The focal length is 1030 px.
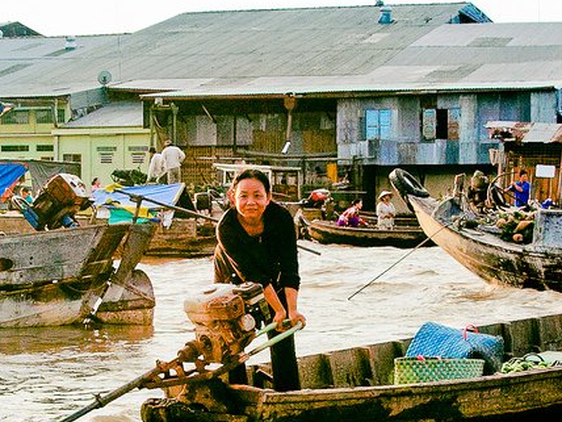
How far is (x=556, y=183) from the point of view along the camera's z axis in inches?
916

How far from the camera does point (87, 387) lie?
9451 mm

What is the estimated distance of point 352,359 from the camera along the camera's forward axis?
7.45m

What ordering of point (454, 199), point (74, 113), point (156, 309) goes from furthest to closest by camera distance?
point (74, 113), point (454, 199), point (156, 309)

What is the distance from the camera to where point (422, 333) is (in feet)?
24.4

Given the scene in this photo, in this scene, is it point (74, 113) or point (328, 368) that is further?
point (74, 113)

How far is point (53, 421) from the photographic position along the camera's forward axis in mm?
7958

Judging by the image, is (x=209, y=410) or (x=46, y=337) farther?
(x=46, y=337)

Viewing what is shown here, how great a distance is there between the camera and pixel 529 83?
89.8 ft

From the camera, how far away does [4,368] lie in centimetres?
1048

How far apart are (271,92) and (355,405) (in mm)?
23778

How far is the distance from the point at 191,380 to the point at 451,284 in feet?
42.0

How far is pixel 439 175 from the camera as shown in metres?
29.5

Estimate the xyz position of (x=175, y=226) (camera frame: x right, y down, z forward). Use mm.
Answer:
(-2456, 367, 23870)

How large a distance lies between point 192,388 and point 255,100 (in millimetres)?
25207

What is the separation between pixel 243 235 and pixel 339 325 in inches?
317

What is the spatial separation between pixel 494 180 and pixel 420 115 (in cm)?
568

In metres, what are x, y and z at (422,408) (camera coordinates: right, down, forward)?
(0.85, 1.18, 6.20)

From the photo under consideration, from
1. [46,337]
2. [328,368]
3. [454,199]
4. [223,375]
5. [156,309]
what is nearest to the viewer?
[223,375]

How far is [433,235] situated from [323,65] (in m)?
15.8

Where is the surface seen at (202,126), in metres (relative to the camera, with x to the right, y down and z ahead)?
(-2.40, -2.55, 31.65)

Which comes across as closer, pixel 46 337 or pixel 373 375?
pixel 373 375

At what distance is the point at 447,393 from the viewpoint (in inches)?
245
